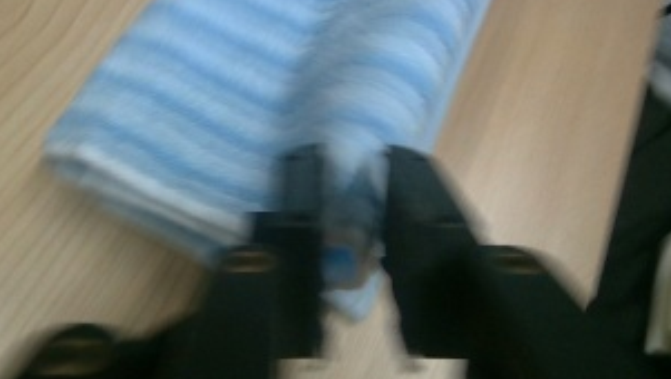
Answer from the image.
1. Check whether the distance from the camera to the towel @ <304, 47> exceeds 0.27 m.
nope
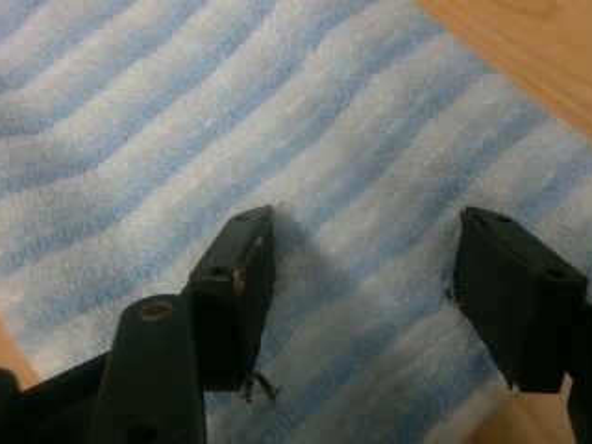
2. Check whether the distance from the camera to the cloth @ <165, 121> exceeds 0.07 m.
yep
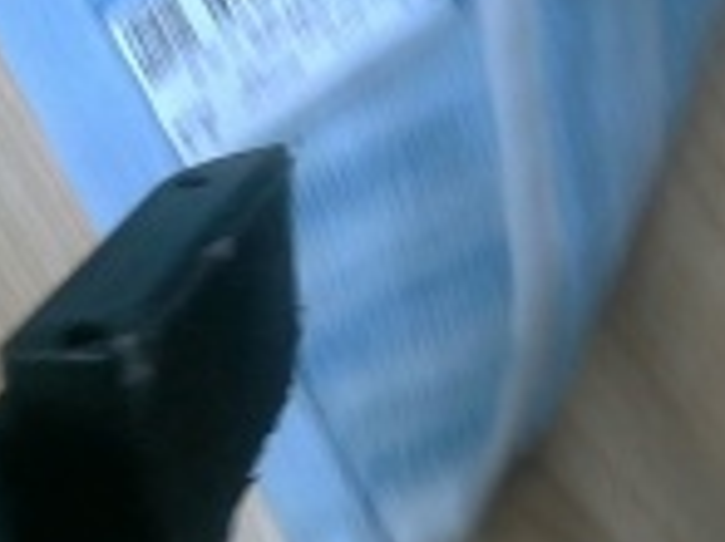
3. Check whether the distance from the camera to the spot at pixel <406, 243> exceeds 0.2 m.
nope
